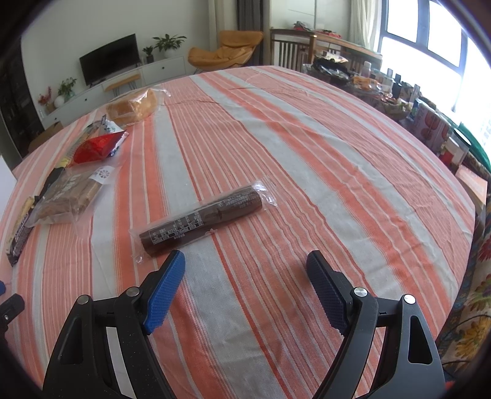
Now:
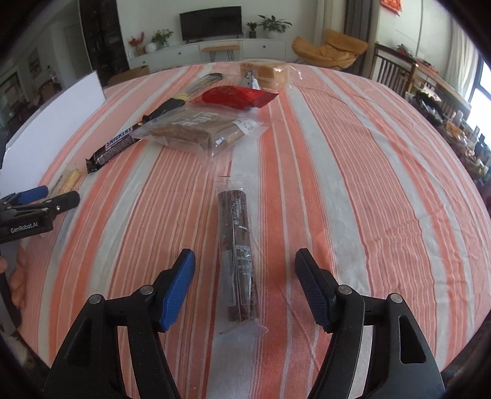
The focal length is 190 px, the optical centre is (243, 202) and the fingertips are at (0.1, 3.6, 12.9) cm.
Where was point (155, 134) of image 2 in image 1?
[42, 216]
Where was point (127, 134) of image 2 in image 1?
[25, 222]
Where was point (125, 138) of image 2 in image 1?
[24, 226]
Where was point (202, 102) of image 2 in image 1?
[75, 163]
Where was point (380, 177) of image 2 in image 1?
[252, 173]
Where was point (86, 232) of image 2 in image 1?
[25, 321]
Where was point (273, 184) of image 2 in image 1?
[124, 234]
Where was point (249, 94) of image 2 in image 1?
[99, 143]
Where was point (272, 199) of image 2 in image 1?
[123, 252]
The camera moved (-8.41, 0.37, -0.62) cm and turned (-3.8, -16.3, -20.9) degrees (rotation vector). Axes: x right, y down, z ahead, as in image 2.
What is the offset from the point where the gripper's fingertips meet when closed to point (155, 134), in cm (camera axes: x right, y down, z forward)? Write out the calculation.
In image 1: (42, 216)
Lens distortion: too large to triangulate
Estimated depth: about 19.1 cm
Right of the camera: about -10.0 cm
Down from the camera: about -7.8 cm
From the fingertips = (right, down, depth) - fingertips = (-10.0, -7.8, 19.1) - (0.1, 3.6, 12.9) = (-10.1, -11.4, 6.2) cm
Would closing now pinch that exact spot? no
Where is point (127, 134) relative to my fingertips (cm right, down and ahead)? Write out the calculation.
In image 1: (25, 222)
Lens distortion: too large to triangulate
Estimated depth: about 19.6 cm
Right of the camera: about -14.6 cm
Down from the camera: about -8.6 cm
From the fingertips = (right, down, depth) - fingertips = (-14.6, -8.6, 19.6) - (0.1, 3.6, 12.9) = (-14.7, -12.2, 6.7) cm
Would closing now pinch that exact spot? no
